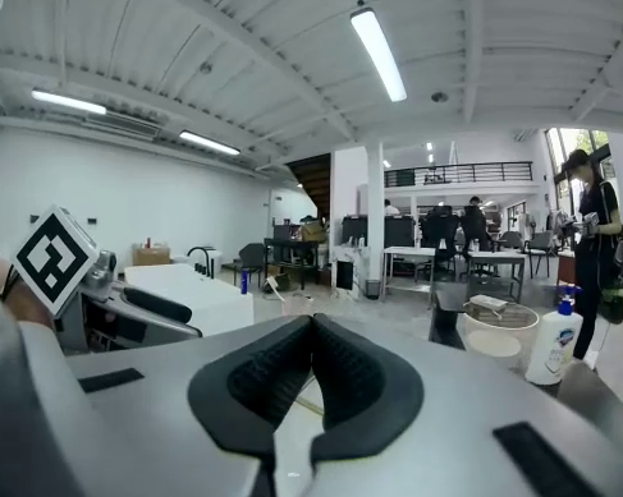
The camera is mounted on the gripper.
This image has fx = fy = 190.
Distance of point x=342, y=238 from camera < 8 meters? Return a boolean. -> True
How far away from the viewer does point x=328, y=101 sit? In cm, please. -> Depth: 240.4 centimeters.
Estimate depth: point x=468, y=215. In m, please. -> Approximately 2.496 meters.
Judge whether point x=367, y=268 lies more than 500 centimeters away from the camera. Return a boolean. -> False
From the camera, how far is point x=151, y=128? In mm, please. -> 2568 millimeters from the camera.
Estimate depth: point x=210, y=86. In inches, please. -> 77.1 inches or so.
